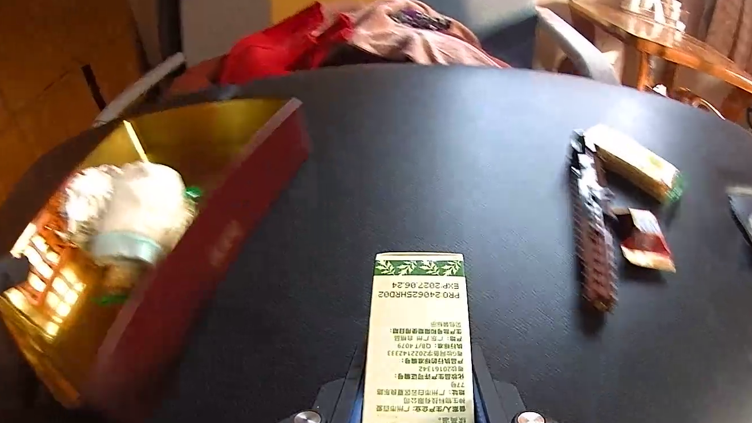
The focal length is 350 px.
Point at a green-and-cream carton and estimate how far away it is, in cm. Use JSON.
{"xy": [418, 352], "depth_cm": 9.9}
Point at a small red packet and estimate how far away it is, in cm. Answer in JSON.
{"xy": [646, 244], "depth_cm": 19.9}
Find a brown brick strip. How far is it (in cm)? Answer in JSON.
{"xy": [592, 232], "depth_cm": 20.1}
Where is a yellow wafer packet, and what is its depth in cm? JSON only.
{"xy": [638, 164], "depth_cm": 24.9}
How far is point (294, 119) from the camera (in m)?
0.252
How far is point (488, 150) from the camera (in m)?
0.290
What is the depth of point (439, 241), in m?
0.225
